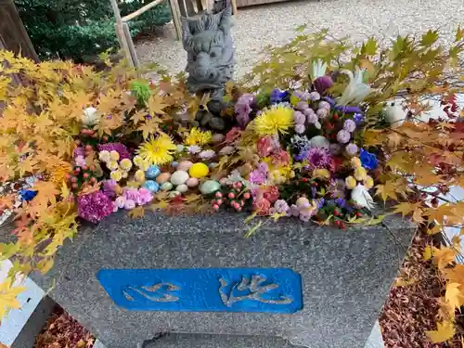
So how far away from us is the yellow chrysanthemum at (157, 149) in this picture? About 125.3 cm.
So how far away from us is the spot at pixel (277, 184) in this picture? About 114.0 cm.
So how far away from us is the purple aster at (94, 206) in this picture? About 116.2 cm.
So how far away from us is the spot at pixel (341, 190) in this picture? About 110.3 cm.
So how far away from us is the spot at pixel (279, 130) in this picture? About 114.9 cm.
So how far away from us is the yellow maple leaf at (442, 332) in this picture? About 97.1 cm.
